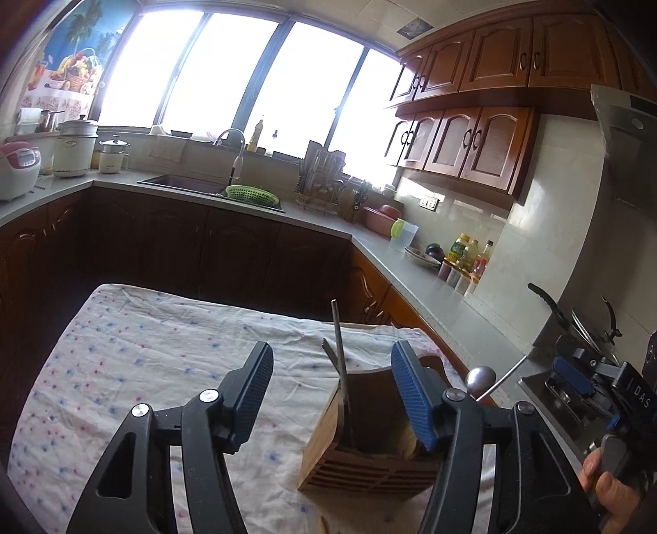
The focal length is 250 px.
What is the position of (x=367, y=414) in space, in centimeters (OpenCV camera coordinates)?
(3.5, 13.1, 22.3)

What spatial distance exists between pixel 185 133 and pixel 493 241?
2.227 metres

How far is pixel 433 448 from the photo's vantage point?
61 millimetres

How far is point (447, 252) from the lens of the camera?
1.485 meters

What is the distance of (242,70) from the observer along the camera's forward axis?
139.1 cm

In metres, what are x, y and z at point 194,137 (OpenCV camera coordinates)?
(-1.000, -1.040, 1.424)

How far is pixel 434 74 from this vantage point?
1082 millimetres

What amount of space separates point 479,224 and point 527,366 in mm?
940

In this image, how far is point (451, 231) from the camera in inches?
58.63

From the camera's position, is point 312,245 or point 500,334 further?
point 312,245

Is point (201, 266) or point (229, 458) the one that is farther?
point (201, 266)

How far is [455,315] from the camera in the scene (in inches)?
29.65

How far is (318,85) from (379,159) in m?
0.848

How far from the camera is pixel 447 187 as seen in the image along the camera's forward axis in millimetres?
1479

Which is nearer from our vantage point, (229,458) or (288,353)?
(229,458)

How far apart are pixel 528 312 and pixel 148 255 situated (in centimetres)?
173.8

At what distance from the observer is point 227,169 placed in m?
1.557

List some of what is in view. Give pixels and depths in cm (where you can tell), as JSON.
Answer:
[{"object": "pan", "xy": [575, 321]}, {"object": "spoon bowl", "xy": [481, 378], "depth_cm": 24.3}, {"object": "sink", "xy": [185, 183]}, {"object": "cloth-covered table", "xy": [144, 362], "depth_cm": 29.0}, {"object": "wooden utensil holder", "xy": [370, 448], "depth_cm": 19.6}, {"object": "fork", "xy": [330, 349]}]
